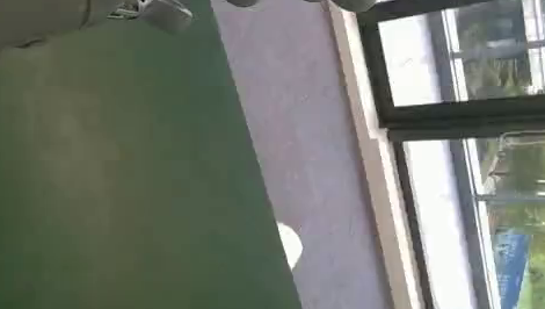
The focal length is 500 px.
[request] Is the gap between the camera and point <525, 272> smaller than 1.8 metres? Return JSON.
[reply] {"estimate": false}
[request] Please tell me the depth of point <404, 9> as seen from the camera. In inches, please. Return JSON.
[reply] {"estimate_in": 98.4}
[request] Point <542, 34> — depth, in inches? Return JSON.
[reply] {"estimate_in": 89.2}
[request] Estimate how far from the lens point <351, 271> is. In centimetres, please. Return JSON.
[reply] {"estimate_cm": 244.3}
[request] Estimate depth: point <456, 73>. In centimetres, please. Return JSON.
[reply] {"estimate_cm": 250.6}
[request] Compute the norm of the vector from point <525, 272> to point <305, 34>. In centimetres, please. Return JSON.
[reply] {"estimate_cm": 181.5}
